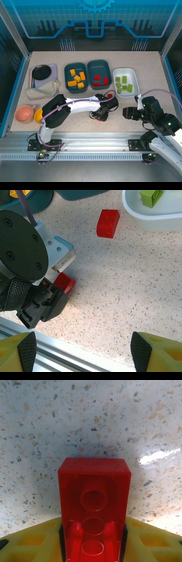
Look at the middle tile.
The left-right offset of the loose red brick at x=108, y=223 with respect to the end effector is 4.7 cm right.
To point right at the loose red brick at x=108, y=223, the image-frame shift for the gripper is up.
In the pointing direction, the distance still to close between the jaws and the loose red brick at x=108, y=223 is 23.0 cm.
